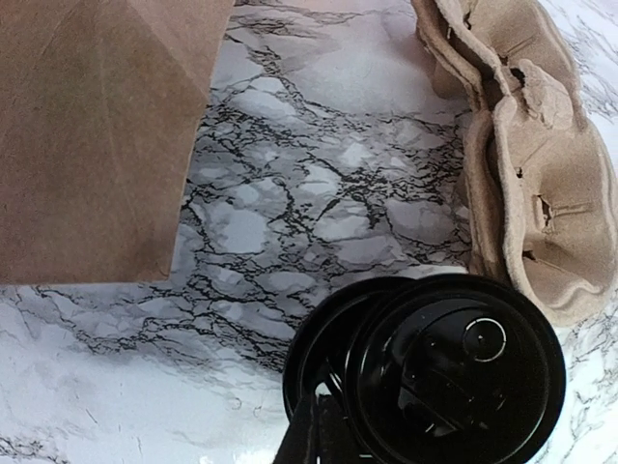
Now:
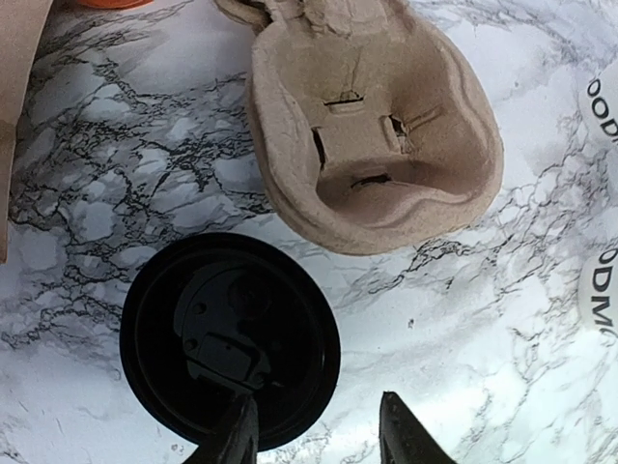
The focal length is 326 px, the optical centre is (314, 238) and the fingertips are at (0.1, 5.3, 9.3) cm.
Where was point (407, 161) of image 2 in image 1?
[543, 240]
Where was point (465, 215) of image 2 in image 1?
[599, 305]
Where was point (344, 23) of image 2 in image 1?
[551, 115]
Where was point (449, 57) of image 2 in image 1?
[603, 163]
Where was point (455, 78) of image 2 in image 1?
[605, 184]
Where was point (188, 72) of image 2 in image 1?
[363, 93]
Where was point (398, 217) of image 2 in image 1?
[565, 301]
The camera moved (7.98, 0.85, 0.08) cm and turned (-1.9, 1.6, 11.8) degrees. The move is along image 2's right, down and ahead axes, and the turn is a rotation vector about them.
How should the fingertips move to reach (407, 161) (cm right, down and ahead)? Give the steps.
In image 1: (543, 240)
Lens distortion: too large to triangulate
Depth by eye: about 16.3 cm
Right of the camera: about 4.8 cm
Down from the camera: about -4.0 cm
Offset = (right, down, depth) - fingertips = (4.8, -4.0, 16.3) - (0.1, 5.3, 9.3) = (4.7, -9.3, 7.0) cm
Between the fingers? no
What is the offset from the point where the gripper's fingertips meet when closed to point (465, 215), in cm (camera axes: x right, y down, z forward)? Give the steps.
In image 1: (599, 305)
Lens distortion: too large to triangulate
Depth by eye: about 11.9 cm
Right of the camera: about 5.9 cm
Down from the camera: about -0.9 cm
Offset = (right, down, depth) - fingertips = (5.9, -0.9, 11.9) - (0.1, 5.3, 9.3) = (5.8, -6.2, 2.6) cm
Between the fingers? no
